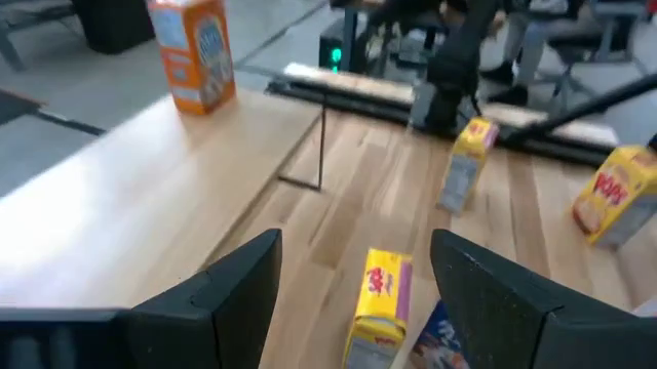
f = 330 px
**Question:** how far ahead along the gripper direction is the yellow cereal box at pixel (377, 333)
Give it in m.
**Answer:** 0.101 m

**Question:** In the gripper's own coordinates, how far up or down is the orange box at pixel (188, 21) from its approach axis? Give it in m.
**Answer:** Up by 0.099 m

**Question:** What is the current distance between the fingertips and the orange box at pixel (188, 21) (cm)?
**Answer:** 32.5 cm

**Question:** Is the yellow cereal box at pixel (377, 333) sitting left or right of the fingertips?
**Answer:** Right

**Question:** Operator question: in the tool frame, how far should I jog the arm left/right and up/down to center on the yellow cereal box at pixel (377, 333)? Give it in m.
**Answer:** Right by 0.025 m, then down by 0.134 m

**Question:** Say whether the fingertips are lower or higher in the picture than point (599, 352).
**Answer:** Higher

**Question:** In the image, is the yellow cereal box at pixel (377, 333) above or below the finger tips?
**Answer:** Below

